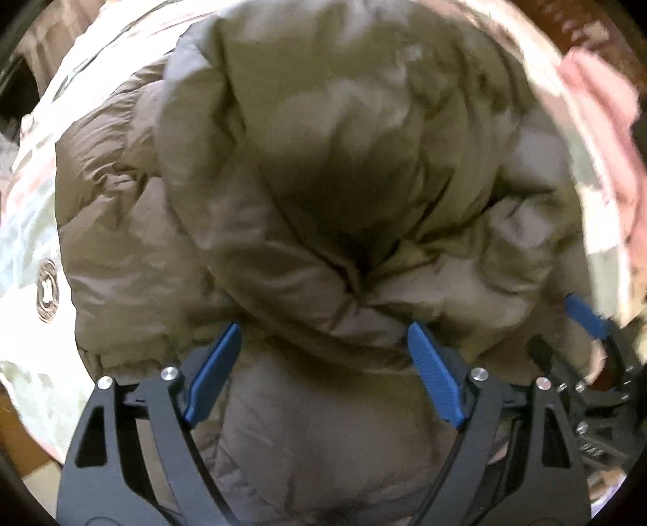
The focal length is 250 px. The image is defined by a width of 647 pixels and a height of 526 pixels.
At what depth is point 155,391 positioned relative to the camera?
60 mm

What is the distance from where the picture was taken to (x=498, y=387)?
0.063 meters

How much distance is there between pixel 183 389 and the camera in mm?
68

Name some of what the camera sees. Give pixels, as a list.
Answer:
- round logo (47, 291)
- pale patterned bedspread (37, 227)

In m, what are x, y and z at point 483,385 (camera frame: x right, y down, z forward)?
(0.056, 0.044, 0.066)

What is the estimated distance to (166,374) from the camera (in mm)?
69

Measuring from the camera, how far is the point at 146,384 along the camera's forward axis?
0.062m

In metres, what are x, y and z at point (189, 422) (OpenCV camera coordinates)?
(-0.041, 0.049, 0.055)

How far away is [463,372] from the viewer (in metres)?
0.077

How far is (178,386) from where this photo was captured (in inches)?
2.65

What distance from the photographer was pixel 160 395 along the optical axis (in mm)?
59
